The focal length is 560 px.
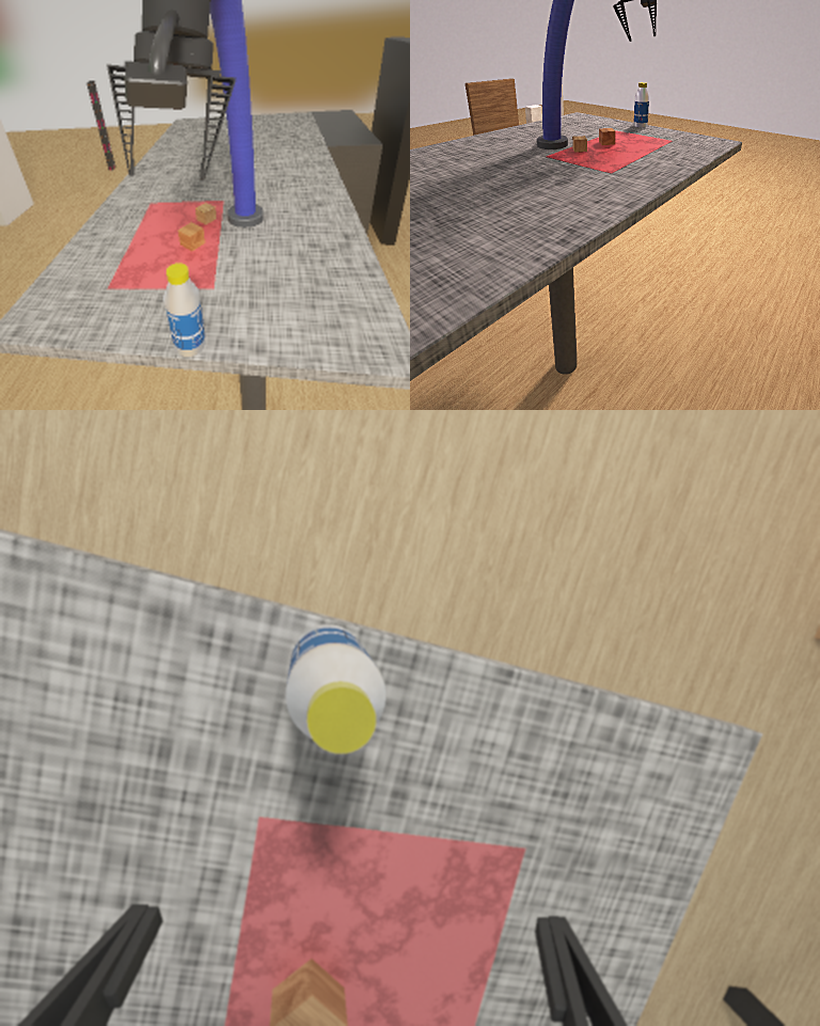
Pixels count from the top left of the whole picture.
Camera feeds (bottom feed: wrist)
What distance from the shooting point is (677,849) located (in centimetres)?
47.8

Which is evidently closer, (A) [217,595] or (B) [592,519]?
(A) [217,595]

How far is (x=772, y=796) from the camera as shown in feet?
5.389

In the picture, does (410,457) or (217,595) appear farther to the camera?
(410,457)

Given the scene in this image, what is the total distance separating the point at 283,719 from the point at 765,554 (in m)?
1.501

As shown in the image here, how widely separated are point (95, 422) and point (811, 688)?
6.127ft

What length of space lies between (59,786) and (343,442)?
1034mm

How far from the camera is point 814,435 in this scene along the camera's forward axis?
1.369 meters

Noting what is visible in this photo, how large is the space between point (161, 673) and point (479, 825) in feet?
0.833

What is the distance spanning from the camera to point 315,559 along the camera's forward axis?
4.073 ft

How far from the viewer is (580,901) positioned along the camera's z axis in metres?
0.475

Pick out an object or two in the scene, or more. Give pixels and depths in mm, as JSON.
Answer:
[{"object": "cube", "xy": [309, 999], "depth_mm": 404}, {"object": "bottle", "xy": [337, 699], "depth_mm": 241}]

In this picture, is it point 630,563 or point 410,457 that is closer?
point 410,457

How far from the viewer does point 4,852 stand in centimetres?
37.8

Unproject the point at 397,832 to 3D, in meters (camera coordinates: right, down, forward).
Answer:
(-0.009, 0.087, 0.426)

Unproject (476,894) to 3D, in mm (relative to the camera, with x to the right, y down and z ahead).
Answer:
(53, 142, 453)

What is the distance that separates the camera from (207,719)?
1.241 feet

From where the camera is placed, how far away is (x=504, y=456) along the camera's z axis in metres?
1.254
